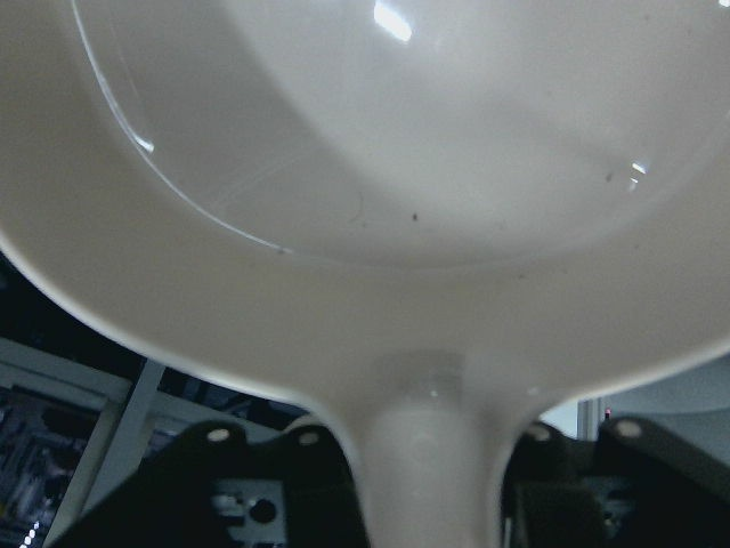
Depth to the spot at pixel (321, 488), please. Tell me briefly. Around 90 millimetres.
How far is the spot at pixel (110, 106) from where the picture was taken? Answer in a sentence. Its depth is about 168 millimetres.
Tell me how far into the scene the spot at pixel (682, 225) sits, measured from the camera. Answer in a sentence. I'd estimate 156 millimetres.
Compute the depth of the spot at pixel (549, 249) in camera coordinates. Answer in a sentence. The depth is 173 millimetres.
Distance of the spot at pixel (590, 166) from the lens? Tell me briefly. Somewhere near 170 millimetres.
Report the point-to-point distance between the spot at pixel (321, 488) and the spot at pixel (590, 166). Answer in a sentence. It comes to 131 millimetres.
